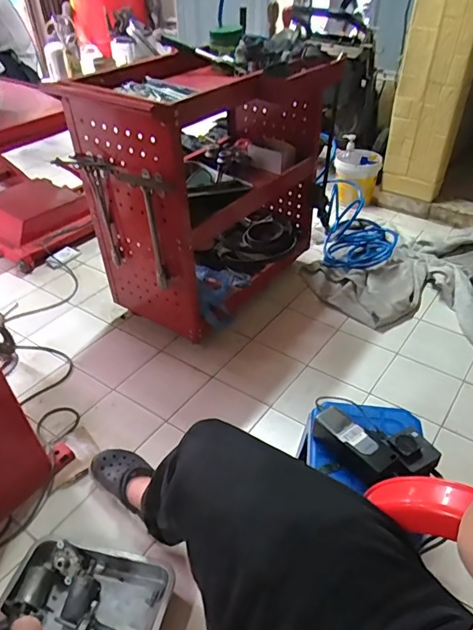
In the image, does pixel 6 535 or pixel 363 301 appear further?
pixel 363 301

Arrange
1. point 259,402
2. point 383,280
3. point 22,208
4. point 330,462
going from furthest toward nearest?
point 22,208 > point 383,280 > point 259,402 > point 330,462

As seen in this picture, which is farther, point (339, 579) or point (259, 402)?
point (259, 402)

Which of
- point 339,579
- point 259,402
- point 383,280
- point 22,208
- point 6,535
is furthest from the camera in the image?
point 22,208

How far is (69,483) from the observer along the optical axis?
110.9 centimetres

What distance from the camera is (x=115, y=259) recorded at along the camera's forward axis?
4.670ft

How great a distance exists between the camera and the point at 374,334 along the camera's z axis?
154.9 cm

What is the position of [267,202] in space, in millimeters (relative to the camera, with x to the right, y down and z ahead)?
(121, -429, 1816)

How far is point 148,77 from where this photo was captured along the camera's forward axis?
129.0 cm

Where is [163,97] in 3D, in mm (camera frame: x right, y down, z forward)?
(-187, -555, 1242)

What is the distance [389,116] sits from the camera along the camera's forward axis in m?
2.611

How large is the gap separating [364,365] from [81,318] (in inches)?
38.40

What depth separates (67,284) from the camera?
5.989 feet

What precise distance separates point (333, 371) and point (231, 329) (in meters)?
0.359

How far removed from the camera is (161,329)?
155.5cm

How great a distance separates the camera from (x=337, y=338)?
1.535 metres

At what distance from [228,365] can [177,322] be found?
0.663 ft

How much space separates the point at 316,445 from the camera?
2.860ft

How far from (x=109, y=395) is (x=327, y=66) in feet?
3.714

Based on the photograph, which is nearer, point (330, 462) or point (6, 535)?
point (330, 462)

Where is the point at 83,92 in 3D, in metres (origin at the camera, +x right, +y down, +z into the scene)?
(-0.348, -0.504, 1.107)

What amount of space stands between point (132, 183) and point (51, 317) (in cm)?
73.1

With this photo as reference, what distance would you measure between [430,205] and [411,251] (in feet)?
1.656
